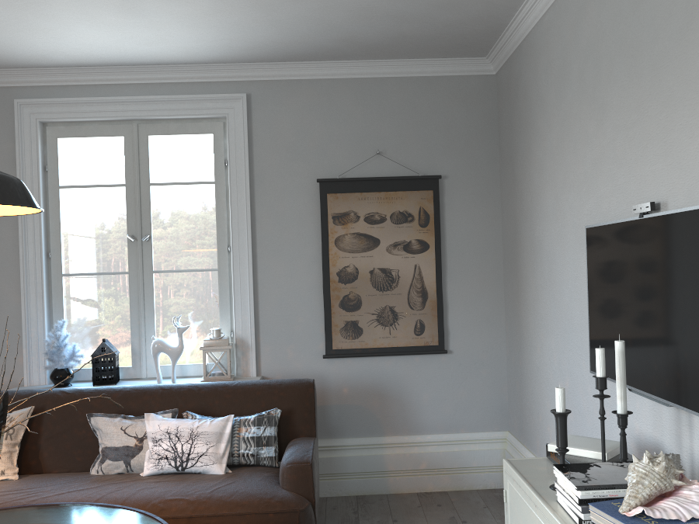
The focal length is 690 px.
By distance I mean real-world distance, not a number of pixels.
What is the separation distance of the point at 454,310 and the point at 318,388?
1000mm

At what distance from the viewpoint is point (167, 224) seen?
4.42 metres

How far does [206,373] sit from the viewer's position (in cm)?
420

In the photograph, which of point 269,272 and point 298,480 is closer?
point 298,480

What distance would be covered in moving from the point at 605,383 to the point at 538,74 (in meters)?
2.07

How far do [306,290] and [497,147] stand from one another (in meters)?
1.53

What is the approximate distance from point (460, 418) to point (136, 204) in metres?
2.48

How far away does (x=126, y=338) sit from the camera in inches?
174

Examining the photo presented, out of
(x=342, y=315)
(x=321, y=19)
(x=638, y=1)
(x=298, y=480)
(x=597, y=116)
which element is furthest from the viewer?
(x=342, y=315)

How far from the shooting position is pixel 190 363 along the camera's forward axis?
441 centimetres

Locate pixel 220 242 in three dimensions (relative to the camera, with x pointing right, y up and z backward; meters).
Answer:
(-0.82, 0.12, -4.42)

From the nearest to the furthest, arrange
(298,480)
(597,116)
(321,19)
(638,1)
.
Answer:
(638,1) < (597,116) < (298,480) < (321,19)

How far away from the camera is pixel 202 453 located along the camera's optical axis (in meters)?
3.41

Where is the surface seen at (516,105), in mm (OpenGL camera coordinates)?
(964, 899, -3958)

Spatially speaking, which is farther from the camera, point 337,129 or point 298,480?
point 337,129

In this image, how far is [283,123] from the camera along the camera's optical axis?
440 centimetres

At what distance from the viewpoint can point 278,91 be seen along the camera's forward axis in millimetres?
4401

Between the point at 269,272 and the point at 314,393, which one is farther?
the point at 269,272

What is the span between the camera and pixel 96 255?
4.41 meters

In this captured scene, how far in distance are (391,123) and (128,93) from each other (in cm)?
167

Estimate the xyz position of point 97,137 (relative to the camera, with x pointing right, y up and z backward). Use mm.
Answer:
(-1599, 793, -4419)

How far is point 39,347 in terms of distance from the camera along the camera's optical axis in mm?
4340

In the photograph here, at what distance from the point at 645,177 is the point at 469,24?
1761mm
